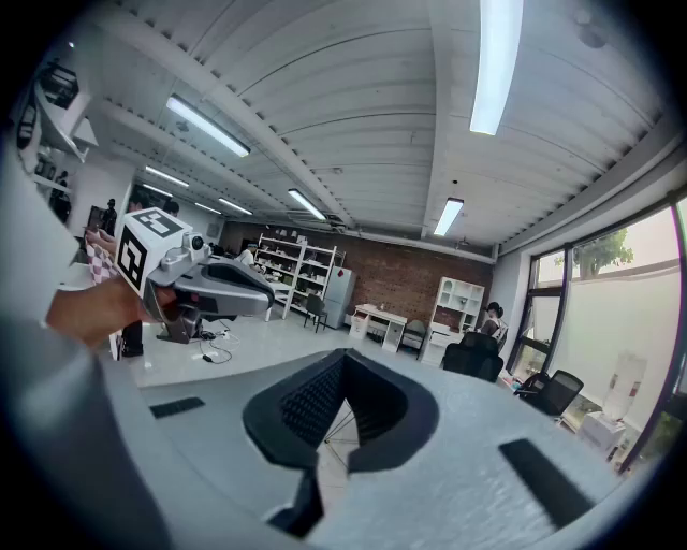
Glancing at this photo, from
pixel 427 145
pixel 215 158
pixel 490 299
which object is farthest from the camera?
pixel 490 299

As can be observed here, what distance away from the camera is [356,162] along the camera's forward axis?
2033 mm

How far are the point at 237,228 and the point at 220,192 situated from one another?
1.969 meters

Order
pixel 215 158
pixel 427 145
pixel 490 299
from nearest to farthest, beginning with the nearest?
1. pixel 427 145
2. pixel 215 158
3. pixel 490 299

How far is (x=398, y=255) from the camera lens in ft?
13.694

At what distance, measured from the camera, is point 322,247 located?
5130 mm

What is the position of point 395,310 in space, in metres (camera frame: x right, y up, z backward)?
(1.333, -1.028, -4.028)

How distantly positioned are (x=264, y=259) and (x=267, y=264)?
413mm

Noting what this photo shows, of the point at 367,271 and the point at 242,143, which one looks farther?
the point at 367,271

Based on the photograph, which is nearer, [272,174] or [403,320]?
[272,174]

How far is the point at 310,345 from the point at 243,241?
17.275 feet

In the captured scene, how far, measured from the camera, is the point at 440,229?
2.508m

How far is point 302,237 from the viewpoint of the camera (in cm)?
473.8

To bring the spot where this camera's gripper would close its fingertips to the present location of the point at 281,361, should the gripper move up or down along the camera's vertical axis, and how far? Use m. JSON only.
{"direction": "down", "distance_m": 1.247}

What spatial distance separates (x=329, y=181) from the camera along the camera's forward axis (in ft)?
8.920

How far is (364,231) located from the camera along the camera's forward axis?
478.5cm

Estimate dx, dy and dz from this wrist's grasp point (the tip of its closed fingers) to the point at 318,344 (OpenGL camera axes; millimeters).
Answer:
(-497, -1365, -2861)

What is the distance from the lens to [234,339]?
6.976ft

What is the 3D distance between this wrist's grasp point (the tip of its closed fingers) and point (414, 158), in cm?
224.9

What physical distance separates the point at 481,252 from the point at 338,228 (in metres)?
3.876

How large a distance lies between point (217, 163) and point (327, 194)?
256.3 centimetres

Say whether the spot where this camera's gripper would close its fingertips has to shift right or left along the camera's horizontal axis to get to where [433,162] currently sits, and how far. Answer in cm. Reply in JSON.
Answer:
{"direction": "right", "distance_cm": 93.3}

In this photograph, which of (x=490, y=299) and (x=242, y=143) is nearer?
(x=242, y=143)

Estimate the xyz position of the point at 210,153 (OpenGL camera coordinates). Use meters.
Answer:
(-2.600, 2.311, -2.185)

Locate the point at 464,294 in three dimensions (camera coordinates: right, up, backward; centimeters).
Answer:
(278.0, -54.4, -322.8)

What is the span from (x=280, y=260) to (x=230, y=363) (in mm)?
4135

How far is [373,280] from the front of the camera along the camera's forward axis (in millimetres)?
4366
